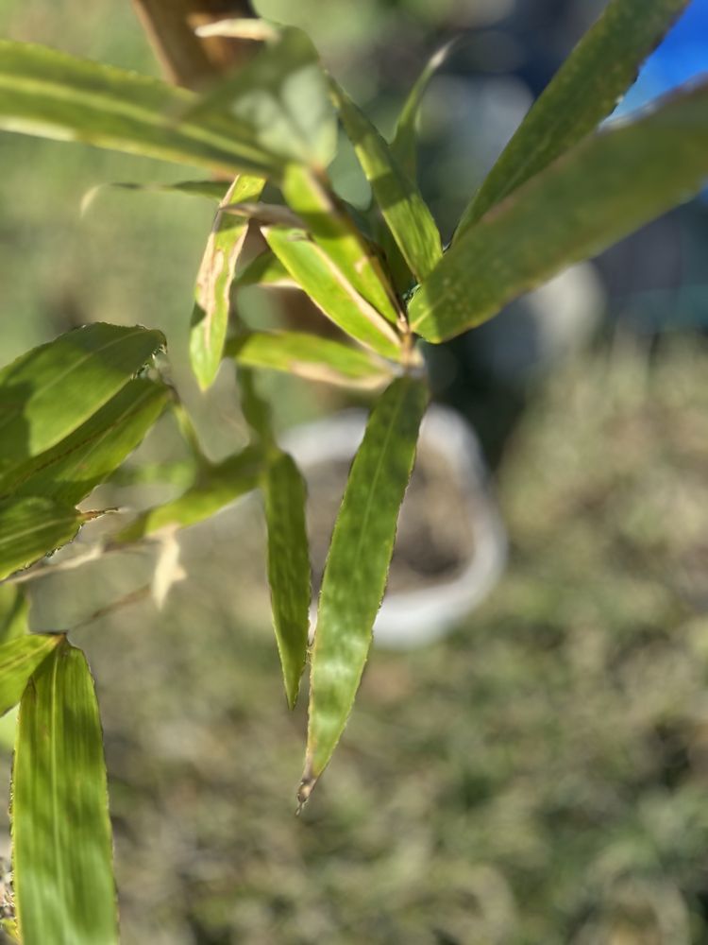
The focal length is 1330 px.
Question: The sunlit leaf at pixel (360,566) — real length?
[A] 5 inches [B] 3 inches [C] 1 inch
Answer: A

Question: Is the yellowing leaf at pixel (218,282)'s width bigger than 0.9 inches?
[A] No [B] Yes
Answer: A

